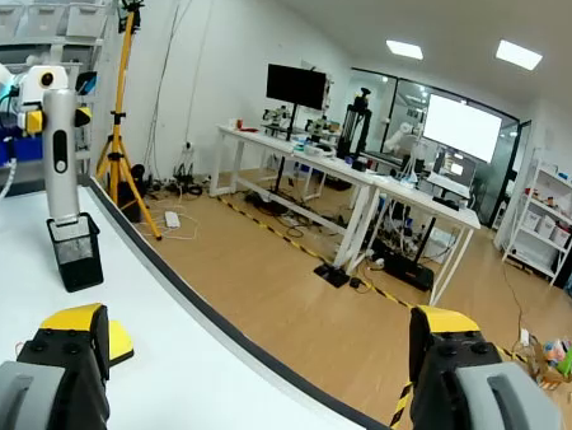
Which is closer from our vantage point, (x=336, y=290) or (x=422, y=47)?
(x=336, y=290)

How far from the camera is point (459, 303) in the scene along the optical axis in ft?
6.090

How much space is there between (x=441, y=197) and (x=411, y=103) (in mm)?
4125

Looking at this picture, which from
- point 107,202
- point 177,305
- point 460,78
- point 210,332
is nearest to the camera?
point 210,332

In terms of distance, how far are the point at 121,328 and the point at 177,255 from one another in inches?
60.81

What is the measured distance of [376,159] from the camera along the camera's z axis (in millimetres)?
2868

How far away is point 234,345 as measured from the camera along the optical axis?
1.097 feet

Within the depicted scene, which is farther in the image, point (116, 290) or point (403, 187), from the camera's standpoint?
point (403, 187)

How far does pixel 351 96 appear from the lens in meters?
5.606

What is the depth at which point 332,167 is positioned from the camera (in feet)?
5.997

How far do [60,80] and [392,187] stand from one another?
177.6 centimetres

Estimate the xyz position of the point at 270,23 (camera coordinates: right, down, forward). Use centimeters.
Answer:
(-15.9, -262.5, 301.2)

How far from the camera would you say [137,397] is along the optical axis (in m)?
0.216

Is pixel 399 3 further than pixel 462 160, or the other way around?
pixel 399 3

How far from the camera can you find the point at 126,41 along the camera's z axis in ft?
4.271

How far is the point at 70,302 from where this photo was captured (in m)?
0.289

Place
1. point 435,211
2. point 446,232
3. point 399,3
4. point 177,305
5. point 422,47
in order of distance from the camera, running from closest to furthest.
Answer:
point 177,305 < point 435,211 < point 399,3 < point 446,232 < point 422,47

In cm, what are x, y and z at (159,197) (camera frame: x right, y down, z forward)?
(-120.5, -15.2, 235.9)

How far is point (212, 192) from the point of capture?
2.705 m

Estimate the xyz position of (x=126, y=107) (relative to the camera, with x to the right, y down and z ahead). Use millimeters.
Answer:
(-1469, -985, 2021)

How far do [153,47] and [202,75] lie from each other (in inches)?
27.68

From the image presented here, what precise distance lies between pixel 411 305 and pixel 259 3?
378.8 cm

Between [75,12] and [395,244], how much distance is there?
10.962 ft
